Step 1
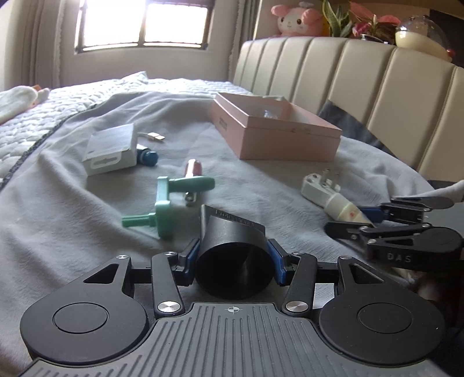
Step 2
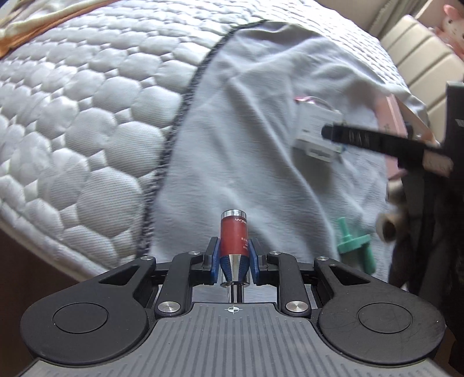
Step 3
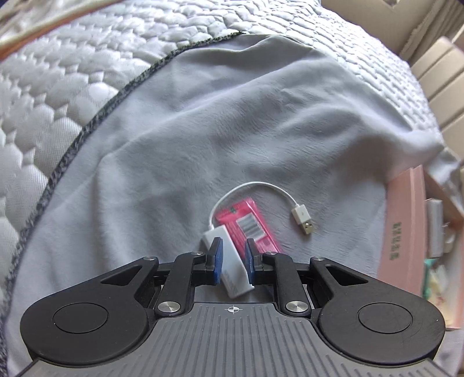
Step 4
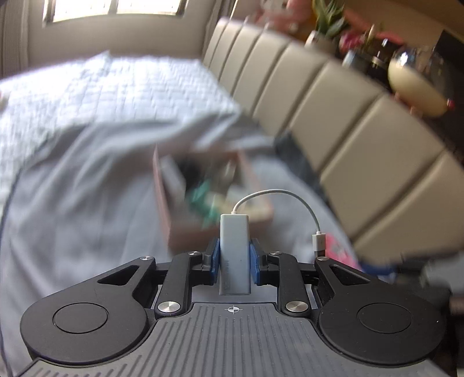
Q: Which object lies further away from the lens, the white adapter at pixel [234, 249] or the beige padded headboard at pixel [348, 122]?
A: The beige padded headboard
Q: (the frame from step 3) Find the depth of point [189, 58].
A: ~27.4 centimetres
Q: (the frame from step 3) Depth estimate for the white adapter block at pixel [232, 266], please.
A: ~17.2 centimetres
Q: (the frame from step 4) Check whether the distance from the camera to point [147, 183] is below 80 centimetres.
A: Yes
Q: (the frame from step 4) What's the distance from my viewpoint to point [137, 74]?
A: ~86.5 centimetres
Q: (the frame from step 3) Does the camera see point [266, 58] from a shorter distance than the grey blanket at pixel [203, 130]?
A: No
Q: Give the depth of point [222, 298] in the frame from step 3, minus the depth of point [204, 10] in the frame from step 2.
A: -26.2 centimetres
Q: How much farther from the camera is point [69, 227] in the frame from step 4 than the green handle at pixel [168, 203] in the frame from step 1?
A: 14.4 centimetres
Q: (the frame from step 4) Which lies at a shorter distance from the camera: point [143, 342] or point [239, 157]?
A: Point [143, 342]
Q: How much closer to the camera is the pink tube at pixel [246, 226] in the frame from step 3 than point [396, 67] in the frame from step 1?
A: 17.0 centimetres
